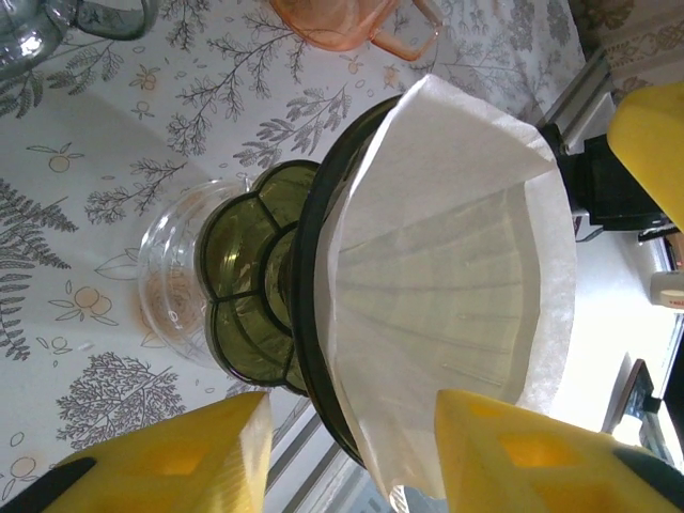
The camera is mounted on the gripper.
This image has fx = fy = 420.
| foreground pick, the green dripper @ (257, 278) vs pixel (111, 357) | The green dripper @ (257, 278). |
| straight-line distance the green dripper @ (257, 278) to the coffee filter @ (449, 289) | 7.1 cm. |
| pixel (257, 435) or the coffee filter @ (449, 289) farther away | The coffee filter @ (449, 289). |
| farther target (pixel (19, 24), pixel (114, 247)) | Pixel (114, 247). |
